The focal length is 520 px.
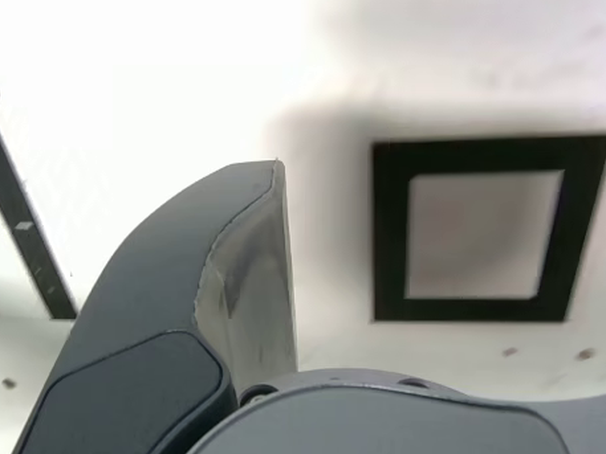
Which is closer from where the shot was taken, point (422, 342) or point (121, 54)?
point (121, 54)

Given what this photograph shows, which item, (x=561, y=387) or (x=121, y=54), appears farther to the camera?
(x=561, y=387)

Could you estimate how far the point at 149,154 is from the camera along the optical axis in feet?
0.765

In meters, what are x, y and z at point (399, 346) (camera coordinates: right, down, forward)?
(0.053, 0.066, 0.290)

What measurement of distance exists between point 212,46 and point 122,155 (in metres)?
0.069

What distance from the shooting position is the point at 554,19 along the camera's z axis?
18.8 centimetres

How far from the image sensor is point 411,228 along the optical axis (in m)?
0.244

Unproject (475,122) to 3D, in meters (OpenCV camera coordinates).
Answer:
(0.070, -0.043, 0.212)

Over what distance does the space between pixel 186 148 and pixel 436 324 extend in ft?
0.519

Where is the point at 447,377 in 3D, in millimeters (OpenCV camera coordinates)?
(82, 86, 301)

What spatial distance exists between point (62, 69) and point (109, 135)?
34 mm

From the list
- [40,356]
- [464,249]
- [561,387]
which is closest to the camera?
[464,249]

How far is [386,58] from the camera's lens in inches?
7.90

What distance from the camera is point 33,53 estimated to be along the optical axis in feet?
0.690

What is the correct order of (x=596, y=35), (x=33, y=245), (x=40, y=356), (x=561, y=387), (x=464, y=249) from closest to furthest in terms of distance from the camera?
(x=596, y=35) → (x=464, y=249) → (x=33, y=245) → (x=561, y=387) → (x=40, y=356)

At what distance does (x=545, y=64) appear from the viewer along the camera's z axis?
0.647 feet

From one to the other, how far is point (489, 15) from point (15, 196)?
0.758 feet

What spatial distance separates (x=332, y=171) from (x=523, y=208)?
8.6 centimetres

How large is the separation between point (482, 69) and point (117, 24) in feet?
0.474

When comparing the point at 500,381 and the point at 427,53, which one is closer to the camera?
the point at 427,53

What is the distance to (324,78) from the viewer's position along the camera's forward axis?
20.7 centimetres

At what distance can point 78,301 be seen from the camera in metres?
0.291

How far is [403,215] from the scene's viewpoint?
24.0 centimetres
